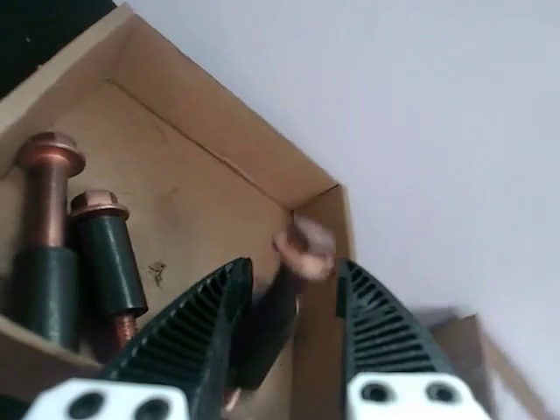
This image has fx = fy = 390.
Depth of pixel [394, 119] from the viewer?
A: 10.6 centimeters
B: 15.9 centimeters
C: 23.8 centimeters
C: 23.8 centimeters
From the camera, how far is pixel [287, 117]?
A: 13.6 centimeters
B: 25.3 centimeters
B: 25.3 centimeters
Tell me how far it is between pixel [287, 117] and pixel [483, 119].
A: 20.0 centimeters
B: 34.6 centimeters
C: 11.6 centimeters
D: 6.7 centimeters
C: 11.6 centimeters
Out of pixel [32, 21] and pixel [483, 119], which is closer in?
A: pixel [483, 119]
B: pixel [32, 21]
B: pixel [32, 21]
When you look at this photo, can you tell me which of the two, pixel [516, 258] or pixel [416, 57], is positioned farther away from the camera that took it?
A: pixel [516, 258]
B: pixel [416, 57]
A: pixel [516, 258]
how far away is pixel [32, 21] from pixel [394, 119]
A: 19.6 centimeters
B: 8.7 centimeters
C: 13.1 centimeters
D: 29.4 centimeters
A: 19.6 centimeters
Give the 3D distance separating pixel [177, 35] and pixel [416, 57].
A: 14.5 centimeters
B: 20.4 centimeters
A: 14.5 centimeters
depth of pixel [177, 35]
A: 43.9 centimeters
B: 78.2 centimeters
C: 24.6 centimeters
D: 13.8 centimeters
C: 24.6 centimeters
